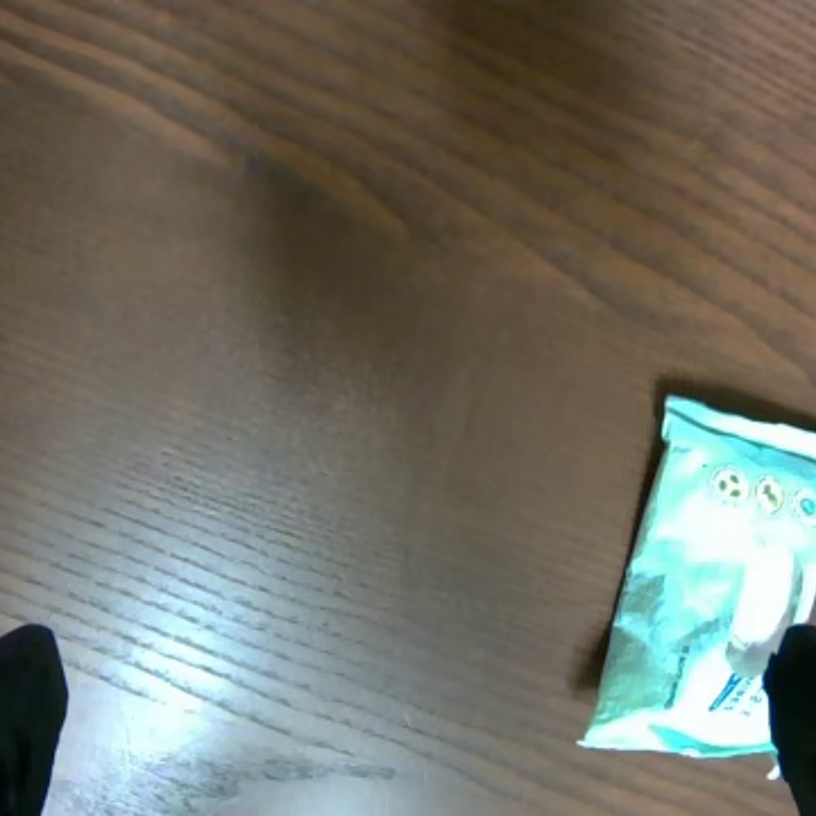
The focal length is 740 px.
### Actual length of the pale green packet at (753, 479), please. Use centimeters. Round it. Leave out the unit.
12

